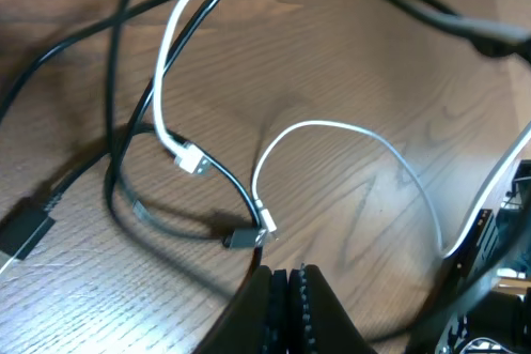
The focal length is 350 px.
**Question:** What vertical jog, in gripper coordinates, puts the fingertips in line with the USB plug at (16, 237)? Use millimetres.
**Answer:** Down by 26 millimetres

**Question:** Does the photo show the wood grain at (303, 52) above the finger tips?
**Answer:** Yes

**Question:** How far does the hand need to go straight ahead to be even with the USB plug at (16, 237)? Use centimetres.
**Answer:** 5.2 centimetres

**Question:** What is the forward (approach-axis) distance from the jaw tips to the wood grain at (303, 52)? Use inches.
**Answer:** 9.5 inches

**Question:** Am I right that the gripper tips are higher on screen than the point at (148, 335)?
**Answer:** Yes

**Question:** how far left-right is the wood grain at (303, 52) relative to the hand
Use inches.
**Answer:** Right by 0.5 inches

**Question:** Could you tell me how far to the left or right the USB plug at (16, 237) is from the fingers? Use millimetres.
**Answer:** Left by 122 millimetres

